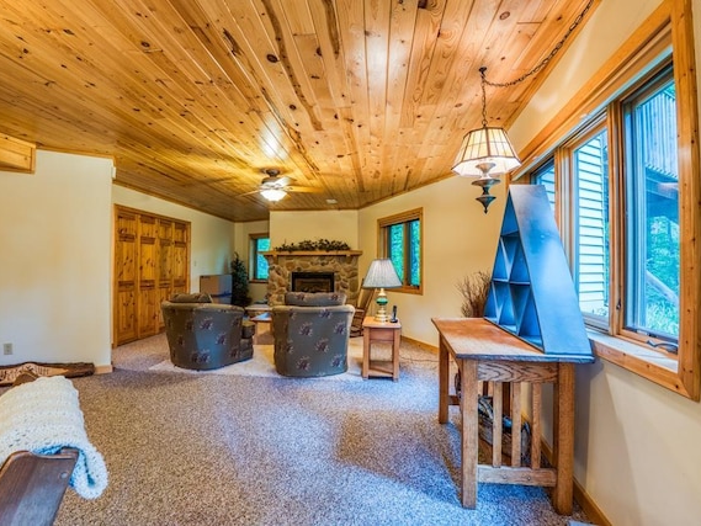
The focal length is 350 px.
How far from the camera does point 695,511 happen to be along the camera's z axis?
1.08 m

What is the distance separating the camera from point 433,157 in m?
3.80

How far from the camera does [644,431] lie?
4.30ft

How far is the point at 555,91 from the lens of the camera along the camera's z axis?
2084 mm

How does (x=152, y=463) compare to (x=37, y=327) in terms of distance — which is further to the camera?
(x=37, y=327)

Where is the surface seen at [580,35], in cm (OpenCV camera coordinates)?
(114, -113, 175)

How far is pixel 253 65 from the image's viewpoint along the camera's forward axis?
2.06m

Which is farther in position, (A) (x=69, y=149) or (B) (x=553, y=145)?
(A) (x=69, y=149)

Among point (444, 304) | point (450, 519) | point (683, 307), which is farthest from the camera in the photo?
point (444, 304)

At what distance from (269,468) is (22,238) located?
136 inches

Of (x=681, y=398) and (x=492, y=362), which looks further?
(x=492, y=362)

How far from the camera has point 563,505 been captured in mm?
1680

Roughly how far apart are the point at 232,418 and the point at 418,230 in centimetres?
373

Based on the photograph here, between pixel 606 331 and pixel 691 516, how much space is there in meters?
0.83

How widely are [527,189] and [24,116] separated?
3771 millimetres

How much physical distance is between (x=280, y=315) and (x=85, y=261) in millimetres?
2159

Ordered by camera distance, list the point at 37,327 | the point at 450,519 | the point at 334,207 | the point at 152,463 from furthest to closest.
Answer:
the point at 334,207, the point at 37,327, the point at 152,463, the point at 450,519

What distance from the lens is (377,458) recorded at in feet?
7.00

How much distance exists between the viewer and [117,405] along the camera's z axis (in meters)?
2.84

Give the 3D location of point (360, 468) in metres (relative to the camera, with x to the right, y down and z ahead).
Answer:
(0.06, 1.20, 2.03)

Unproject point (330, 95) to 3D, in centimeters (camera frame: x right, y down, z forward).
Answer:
(-14, -116, 242)

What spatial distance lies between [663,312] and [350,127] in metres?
2.42

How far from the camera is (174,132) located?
303 cm
